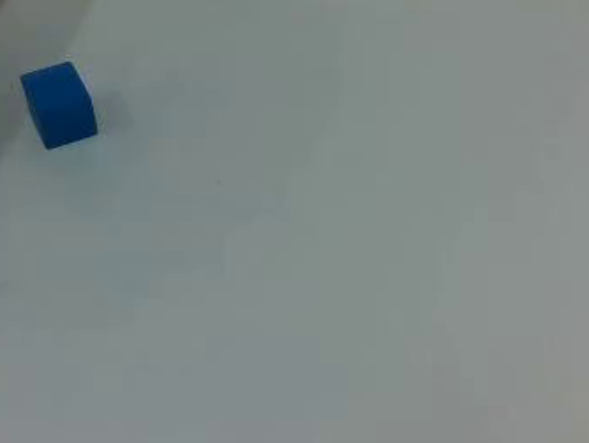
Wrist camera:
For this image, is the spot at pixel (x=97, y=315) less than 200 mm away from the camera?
No
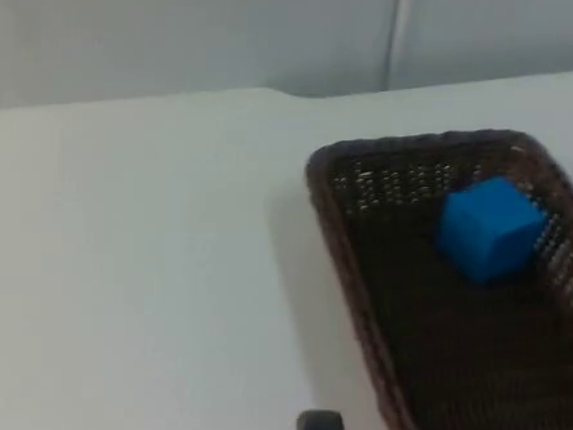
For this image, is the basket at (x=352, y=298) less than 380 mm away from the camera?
No
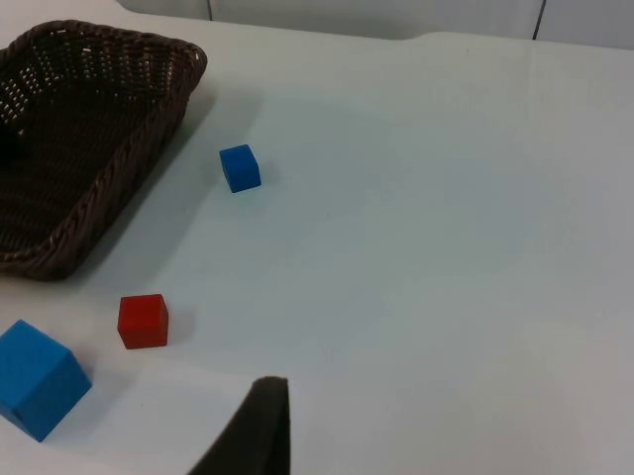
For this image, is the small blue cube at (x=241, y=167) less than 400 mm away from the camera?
No
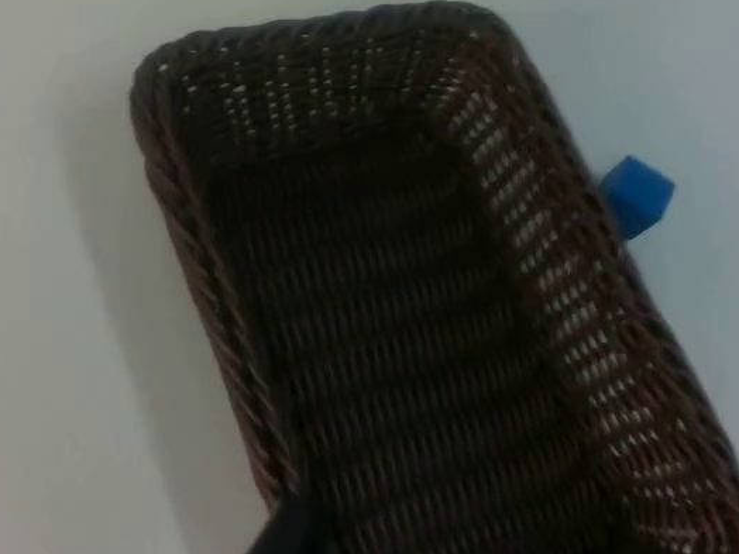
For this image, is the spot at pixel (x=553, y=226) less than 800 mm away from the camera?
Yes
